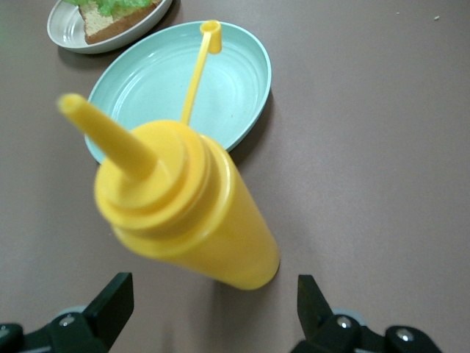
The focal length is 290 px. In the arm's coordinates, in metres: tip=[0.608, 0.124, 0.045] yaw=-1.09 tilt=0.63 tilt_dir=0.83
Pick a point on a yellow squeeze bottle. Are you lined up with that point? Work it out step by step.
Yellow squeeze bottle: pixel (173, 198)
Spot straight below the gripper: (218, 281)
Offset right in the picture ~ 0.017 m (measured in the arm's xy plane; from this camera angle, the point appears left of the landing spot)
Offset up in the picture ~ 0.010 m
Picture right, in the arm's axes = (cos(yaw), sin(yaw)) = (cos(-1.09), sin(-1.09)) = (0.462, -0.887)
Picture up, in the arm's axes = (-sin(yaw), cos(yaw)) = (0.887, 0.462)
Move = offset right * picture right + offset up * picture up = 0.017 * (0.462, -0.887) + 0.010 * (0.887, 0.462) = (0.017, -0.010) m
Target = tip + move = (0.608, 0.124) + (0.017, -0.010) = (0.625, 0.114) m
Length of the move = sqrt(0.017**2 + (-0.010)**2) = 0.01972 m
Lined up (within 0.02 m)? 0.01972 < 0.02, so yes
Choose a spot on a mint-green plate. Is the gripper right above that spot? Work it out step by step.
Mint-green plate: pixel (141, 90)
Spot straight below the gripper: (218, 281)
Offset right in the picture ~ -0.108 m
Offset up in the picture ~ 0.215 m
Picture right, in the arm's axes = (cos(yaw), sin(yaw)) = (cos(-1.09), sin(-1.09)) = (0.462, -0.887)
Picture up, in the arm's axes = (-sin(yaw), cos(yaw)) = (0.887, 0.462)
Move = offset right * picture right + offset up * picture up = -0.108 * (0.462, -0.887) + 0.215 * (0.887, 0.462) = (0.141, 0.195) m
Target = tip + move = (0.608, 0.124) + (0.141, 0.195) = (0.749, 0.319) m
Length of the move = sqrt(0.141**2 + 0.195**2) = 0.241 m
Lined up (within 0.02 m)? 0.241 >= 0.02, so no
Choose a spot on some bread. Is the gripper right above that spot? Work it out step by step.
Bread: pixel (101, 27)
Spot straight below the gripper: (218, 281)
Offset right in the picture ~ -0.176 m
Offset up in the picture ~ 0.331 m
Picture right, in the arm's axes = (cos(yaw), sin(yaw)) = (cos(-1.09), sin(-1.09)) = (0.462, -0.887)
Picture up, in the arm's axes = (-sin(yaw), cos(yaw)) = (0.887, 0.462)
Move = offset right * picture right + offset up * picture up = -0.176 * (0.462, -0.887) + 0.331 * (0.887, 0.462) = (0.212, 0.309) m
Target = tip + move = (0.608, 0.124) + (0.212, 0.309) = (0.820, 0.433) m
Length of the move = sqrt(0.212**2 + 0.309**2) = 0.375 m
Lined up (within 0.02 m)? 0.375 >= 0.02, so no
